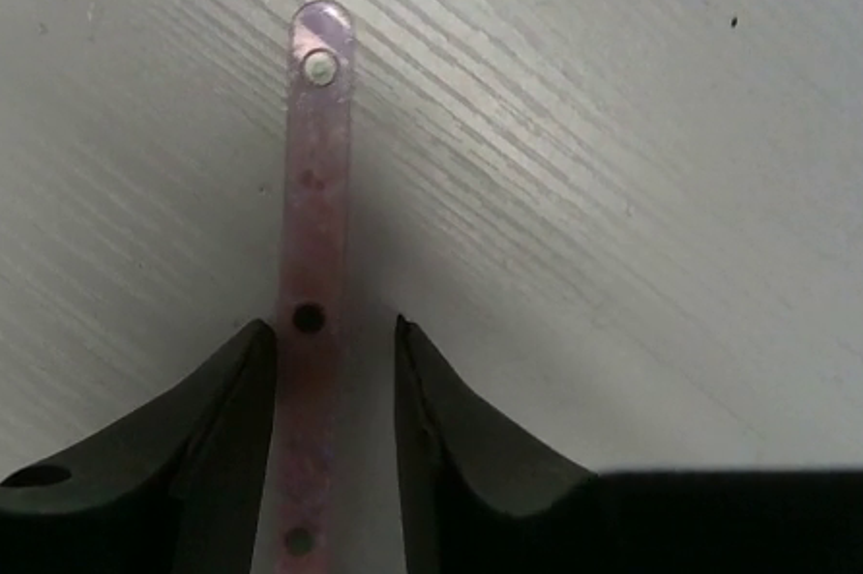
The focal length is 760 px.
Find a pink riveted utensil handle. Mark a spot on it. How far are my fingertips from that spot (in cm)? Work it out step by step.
Where the fingertips would meet: pixel (334, 337), depth ≈ 14.9 cm
Pink riveted utensil handle: pixel (320, 37), depth ≈ 14.3 cm
Forward = object depth - fingertip depth = 14.3 - 14.9 = -0.6 cm
Right of the fingertips ≈ -0.2 cm
Down from the fingertips ≈ -5.7 cm
Straight-line distance = √(forward² + right² + down²) = √((-0.6)² + (-0.2)² + (-5.7)²) = 5.7 cm
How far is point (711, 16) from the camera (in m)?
0.145
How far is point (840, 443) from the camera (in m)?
0.161
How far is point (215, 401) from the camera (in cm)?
10.0
